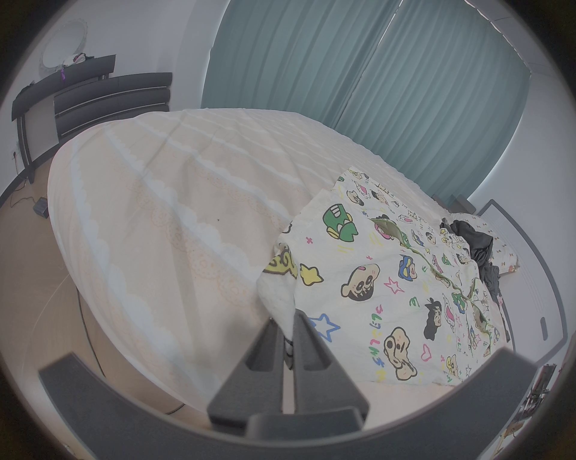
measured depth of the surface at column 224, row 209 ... 140 millimetres
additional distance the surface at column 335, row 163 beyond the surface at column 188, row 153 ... 197 millimetres
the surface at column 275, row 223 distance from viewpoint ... 152 millimetres
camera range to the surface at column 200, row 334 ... 72 millimetres
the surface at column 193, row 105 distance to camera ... 1466 millimetres
